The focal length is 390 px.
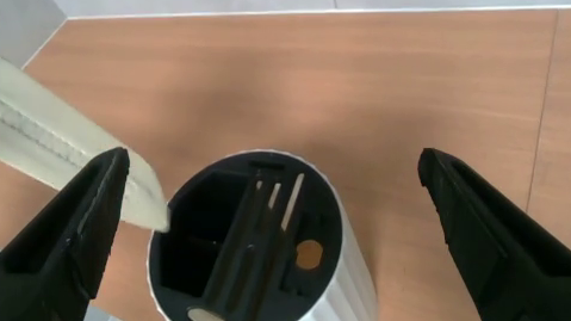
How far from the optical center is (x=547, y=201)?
44.6 centimetres

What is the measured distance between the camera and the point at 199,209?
304 mm

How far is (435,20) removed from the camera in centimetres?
64.1

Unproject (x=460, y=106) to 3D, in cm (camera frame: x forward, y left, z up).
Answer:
(54.5, -23.2, 7.2)

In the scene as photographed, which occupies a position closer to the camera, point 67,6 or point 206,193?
point 206,193

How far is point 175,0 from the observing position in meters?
0.839

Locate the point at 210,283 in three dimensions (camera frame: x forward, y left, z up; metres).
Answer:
(0.258, 0.051, -0.083)

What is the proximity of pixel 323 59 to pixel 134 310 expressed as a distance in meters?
0.492

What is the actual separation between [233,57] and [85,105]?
341 millimetres

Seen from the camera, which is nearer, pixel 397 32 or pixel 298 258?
pixel 298 258

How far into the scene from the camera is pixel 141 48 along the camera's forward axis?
88.3cm

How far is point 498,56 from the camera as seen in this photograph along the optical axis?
0.574m

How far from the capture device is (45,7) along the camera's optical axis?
3.236 ft

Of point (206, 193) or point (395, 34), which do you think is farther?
point (395, 34)

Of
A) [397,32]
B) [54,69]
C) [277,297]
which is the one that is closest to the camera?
[277,297]

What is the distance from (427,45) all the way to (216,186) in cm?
46.2

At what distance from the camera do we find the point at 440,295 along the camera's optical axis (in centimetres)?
41.3

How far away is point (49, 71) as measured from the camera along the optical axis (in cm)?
93.3

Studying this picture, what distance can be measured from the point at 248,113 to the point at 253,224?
38.9cm

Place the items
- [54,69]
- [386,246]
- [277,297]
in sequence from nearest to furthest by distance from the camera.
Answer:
[277,297] < [386,246] < [54,69]

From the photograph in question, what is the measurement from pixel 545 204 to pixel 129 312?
0.505m

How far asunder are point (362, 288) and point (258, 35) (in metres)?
0.585

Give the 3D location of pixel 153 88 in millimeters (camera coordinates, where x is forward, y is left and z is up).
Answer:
(772, 271, 146)
